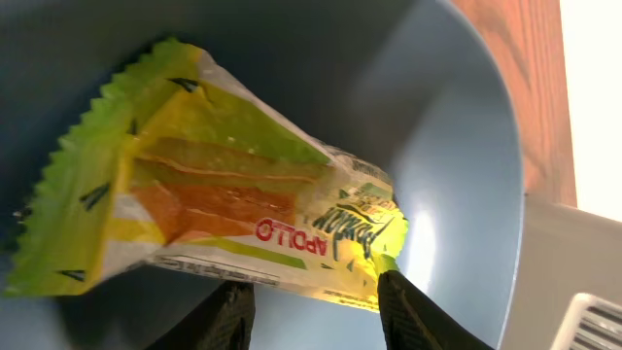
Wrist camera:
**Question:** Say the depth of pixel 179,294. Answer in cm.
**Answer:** 9.6 cm

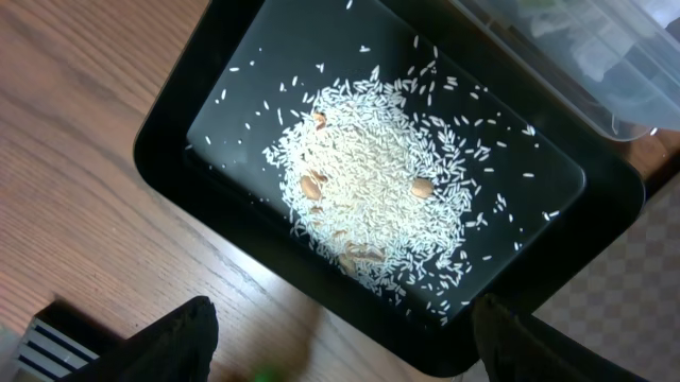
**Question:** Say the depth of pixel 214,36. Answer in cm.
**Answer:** 20.6 cm

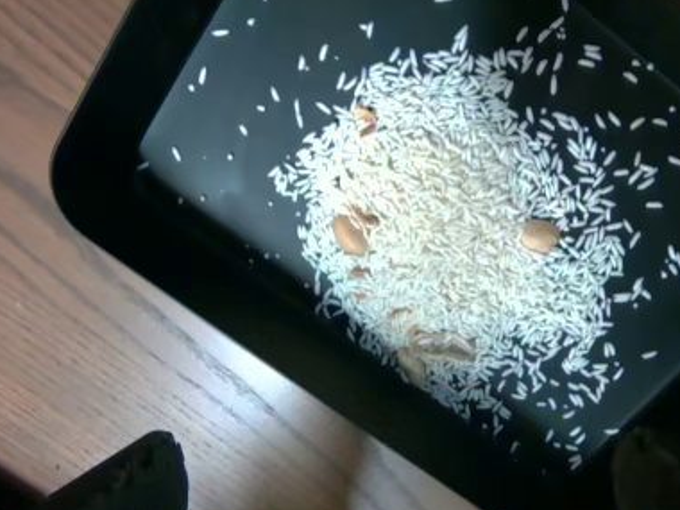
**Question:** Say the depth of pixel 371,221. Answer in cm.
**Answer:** 24.1 cm

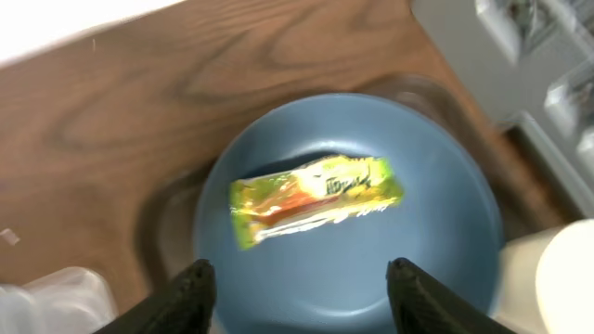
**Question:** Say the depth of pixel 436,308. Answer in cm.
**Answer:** 6.3 cm

